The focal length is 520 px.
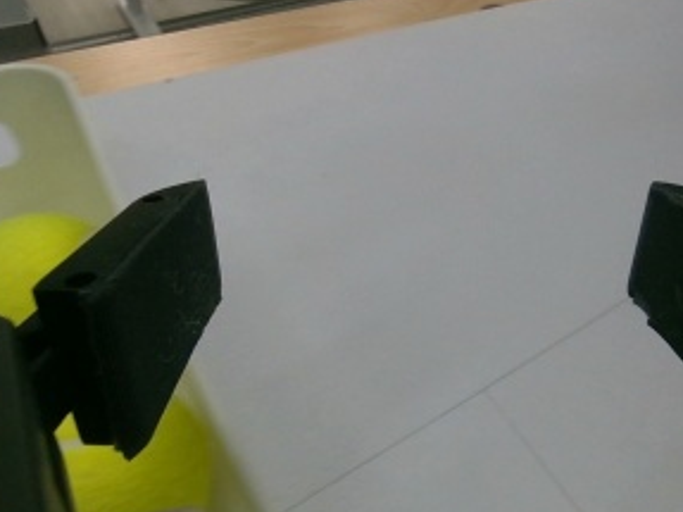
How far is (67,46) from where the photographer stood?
1631 millimetres

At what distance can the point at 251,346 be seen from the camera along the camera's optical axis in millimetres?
248

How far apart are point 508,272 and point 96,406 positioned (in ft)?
0.793

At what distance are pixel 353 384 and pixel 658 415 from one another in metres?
0.145

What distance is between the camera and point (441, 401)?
9.11 inches

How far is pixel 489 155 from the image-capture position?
343 mm

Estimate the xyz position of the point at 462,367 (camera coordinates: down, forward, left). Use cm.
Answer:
(5.3, 24.2, -5.8)

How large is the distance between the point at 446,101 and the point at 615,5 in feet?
0.928

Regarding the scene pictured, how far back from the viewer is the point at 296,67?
0.399 metres

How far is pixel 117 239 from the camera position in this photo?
3.16 inches

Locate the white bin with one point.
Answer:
(67, 122)

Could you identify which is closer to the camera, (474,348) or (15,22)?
(474,348)

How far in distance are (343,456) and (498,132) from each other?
25.1 centimetres

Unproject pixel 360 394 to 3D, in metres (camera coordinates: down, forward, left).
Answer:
(0.062, 0.233, -0.009)

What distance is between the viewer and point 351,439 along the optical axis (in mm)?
220

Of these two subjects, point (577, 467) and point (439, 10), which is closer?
point (577, 467)

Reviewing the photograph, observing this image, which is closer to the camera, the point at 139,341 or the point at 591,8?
the point at 139,341

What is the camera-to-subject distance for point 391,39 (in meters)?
0.435
